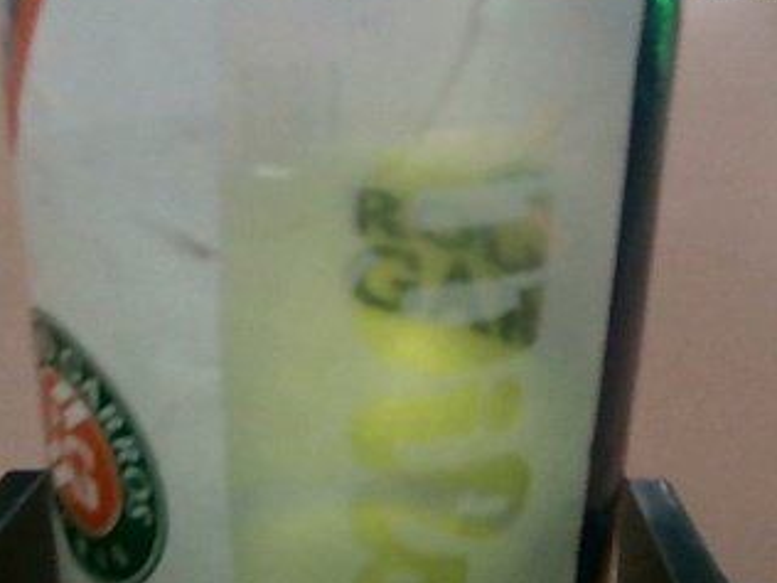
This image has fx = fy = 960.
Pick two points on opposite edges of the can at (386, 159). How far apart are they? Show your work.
Physical size ≈ 7.0 cm
Edge pixels: (13, 159), (660, 159)
Apparent size = 660 − 13 = 647 px
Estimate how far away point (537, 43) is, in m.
0.093
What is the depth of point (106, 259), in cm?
9.8
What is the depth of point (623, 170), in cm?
10.2
